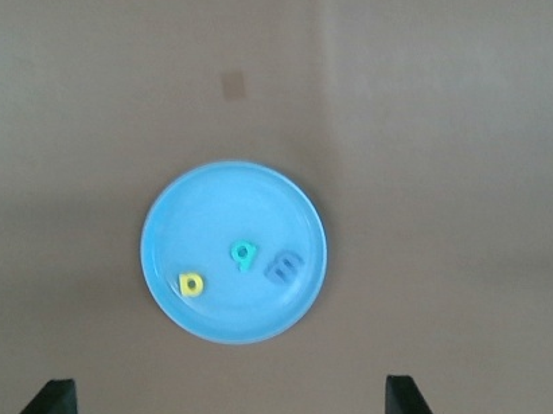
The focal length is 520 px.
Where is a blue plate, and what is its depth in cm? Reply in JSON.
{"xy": [233, 252], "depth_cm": 57.1}
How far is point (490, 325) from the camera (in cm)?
59.0
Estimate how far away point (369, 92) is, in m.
0.556
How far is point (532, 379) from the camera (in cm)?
59.8
